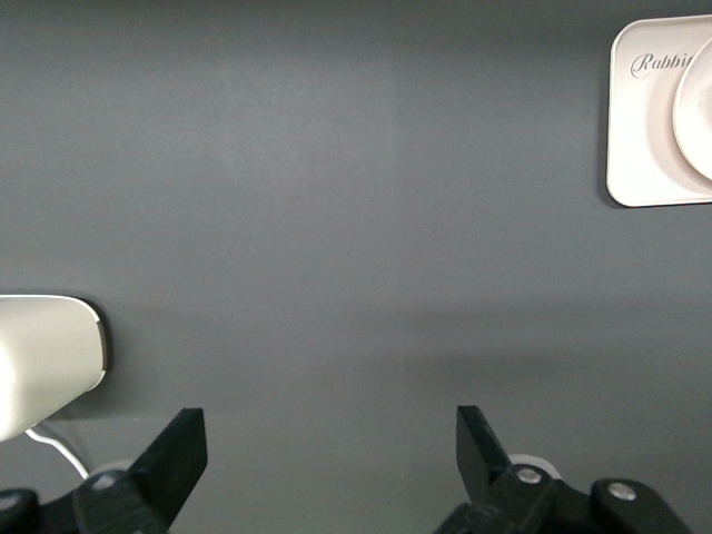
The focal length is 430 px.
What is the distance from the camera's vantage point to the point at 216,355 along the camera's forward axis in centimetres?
59.1

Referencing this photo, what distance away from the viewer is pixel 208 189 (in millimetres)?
556

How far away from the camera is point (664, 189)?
1.807ft

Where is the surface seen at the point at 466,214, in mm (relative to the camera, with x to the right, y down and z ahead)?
(139, -75, 558)

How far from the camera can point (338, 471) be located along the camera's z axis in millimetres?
616

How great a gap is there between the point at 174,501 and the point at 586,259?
0.571 m

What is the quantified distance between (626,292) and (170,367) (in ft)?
2.062

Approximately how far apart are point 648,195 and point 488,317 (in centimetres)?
25.7

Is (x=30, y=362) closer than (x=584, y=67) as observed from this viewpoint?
Yes

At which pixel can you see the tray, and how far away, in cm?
(640,135), 54.0 cm

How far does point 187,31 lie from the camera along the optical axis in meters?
0.526

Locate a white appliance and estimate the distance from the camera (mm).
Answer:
[43,363], 471 mm

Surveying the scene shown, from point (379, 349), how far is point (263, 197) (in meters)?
0.255

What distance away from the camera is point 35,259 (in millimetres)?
571

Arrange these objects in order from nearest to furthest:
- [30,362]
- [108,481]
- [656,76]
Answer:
[108,481] → [30,362] → [656,76]

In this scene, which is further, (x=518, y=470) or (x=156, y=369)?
(x=156, y=369)

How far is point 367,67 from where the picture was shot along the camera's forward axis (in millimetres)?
531

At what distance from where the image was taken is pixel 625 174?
547 mm

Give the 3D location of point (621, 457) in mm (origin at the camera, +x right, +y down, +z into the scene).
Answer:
(373, 265, 608)
